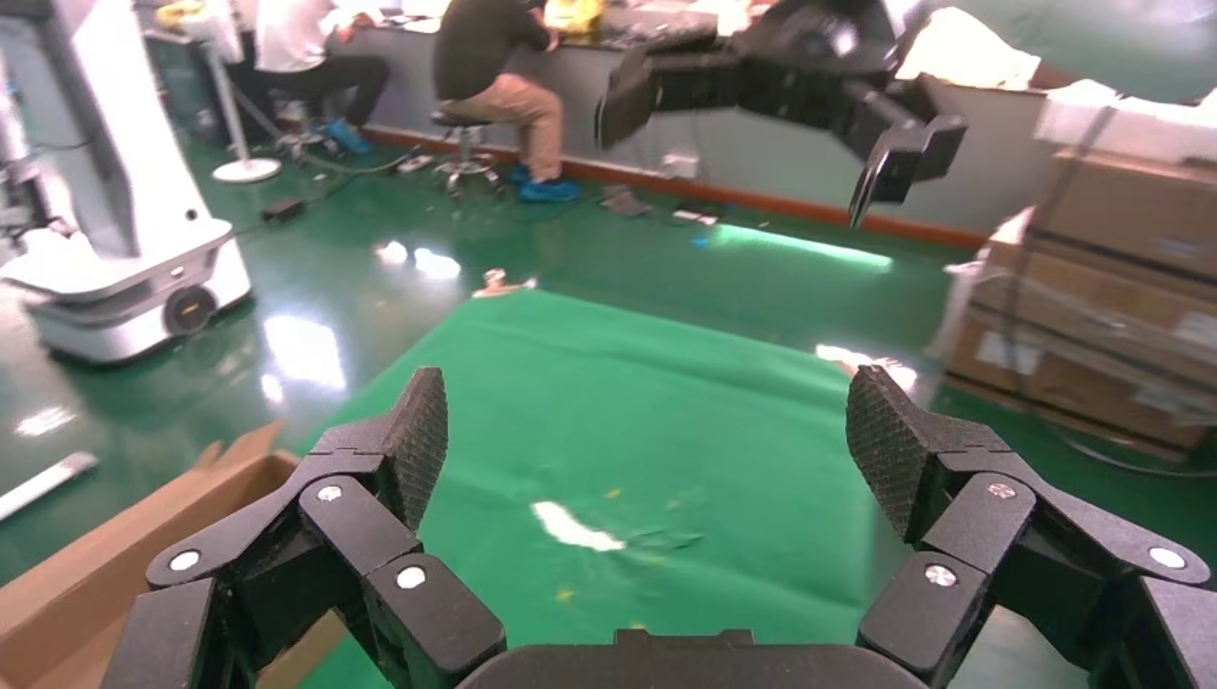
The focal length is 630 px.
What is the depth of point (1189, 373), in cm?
156.2
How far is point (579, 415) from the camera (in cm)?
69.8
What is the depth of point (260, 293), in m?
2.308
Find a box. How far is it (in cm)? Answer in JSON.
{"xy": [1134, 211], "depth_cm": 149.2}
